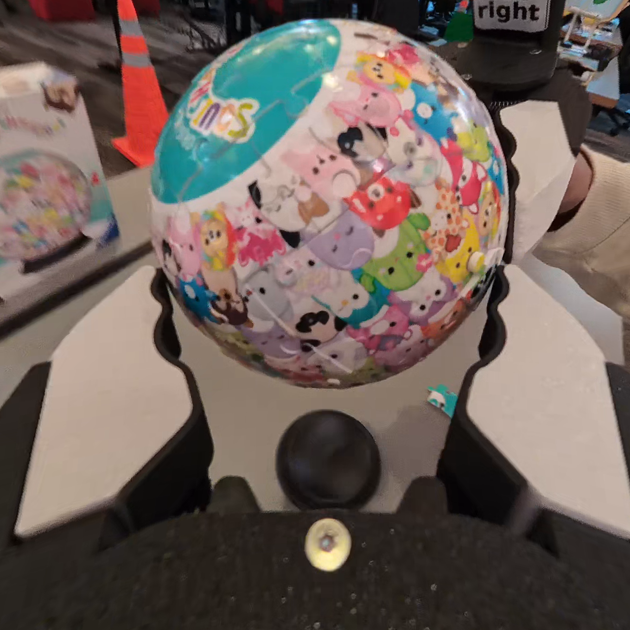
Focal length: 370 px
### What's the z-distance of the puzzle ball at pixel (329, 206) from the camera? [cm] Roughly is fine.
I'd say 8 cm.

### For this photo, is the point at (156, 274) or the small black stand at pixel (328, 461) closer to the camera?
The point at (156, 274) is closer.

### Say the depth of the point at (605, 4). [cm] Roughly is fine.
Roughly 170 cm.

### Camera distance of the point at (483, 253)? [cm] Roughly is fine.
It's 10 cm away.

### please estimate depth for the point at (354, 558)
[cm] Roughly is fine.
Estimated at 5 cm.

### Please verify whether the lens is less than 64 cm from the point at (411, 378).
yes

